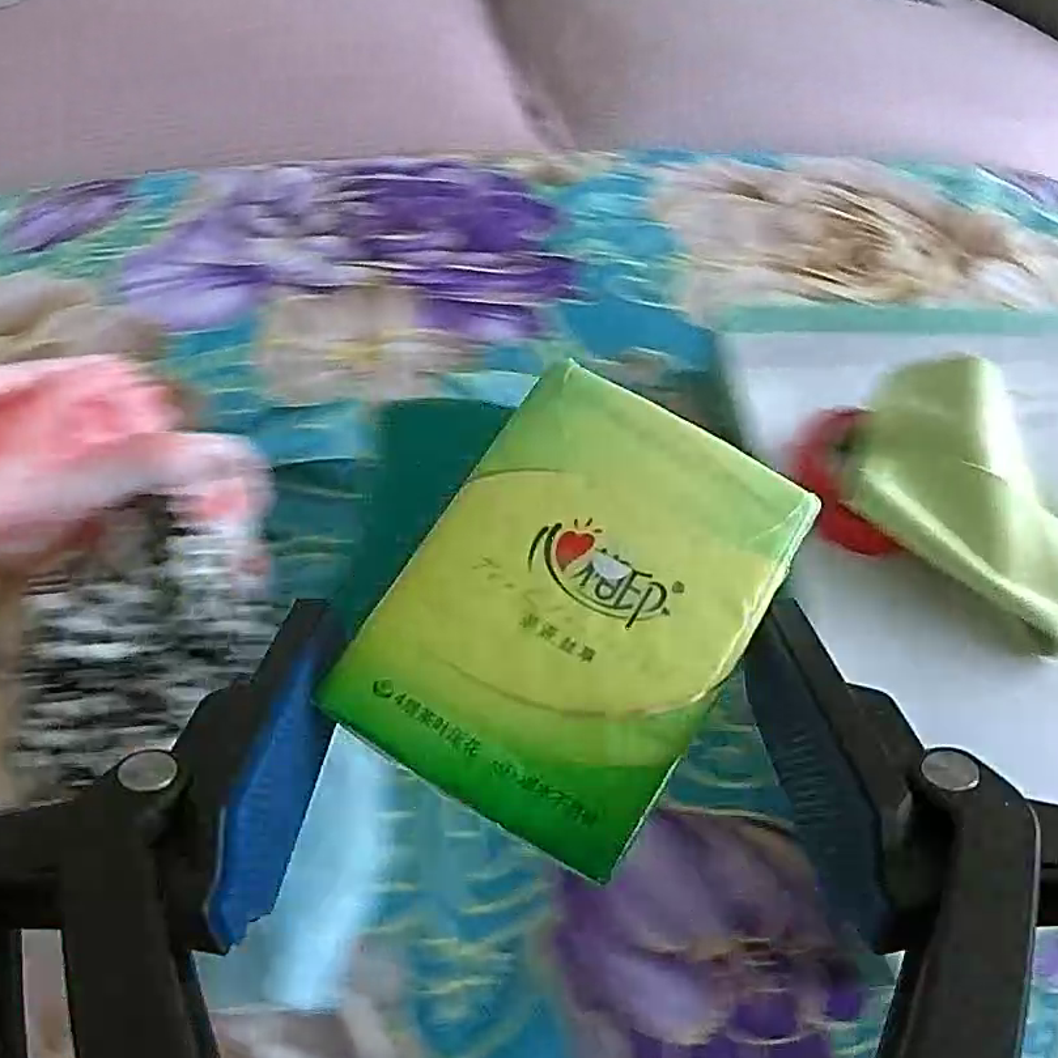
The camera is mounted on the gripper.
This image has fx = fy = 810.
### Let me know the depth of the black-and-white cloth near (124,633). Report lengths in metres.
roughly 0.161 metres

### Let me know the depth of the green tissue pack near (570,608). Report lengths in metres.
roughly 0.102 metres

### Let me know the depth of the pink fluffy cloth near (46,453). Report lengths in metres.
roughly 0.166 metres

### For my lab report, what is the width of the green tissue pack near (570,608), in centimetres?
roughly 4.4 centimetres

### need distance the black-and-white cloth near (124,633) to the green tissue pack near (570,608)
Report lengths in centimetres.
roughly 11.8 centimetres

